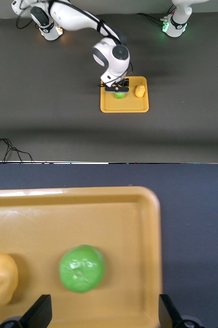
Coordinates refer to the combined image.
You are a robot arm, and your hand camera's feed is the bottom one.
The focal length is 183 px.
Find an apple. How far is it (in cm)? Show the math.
Location: (82, 268)
Edges: (59, 268), (104, 268)
Apparent size = 104 − 59 = 45 px
Physical size ≈ 7.2 cm
Distance from the camera = focal length × physical size ÷ apparent size = 183 × 7.2 ÷ 45 = 29.3 cm
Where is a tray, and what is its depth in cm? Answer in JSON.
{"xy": [102, 216], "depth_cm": 33.9}
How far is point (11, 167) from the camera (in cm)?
32.2
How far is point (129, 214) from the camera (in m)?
0.342
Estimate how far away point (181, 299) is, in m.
0.361
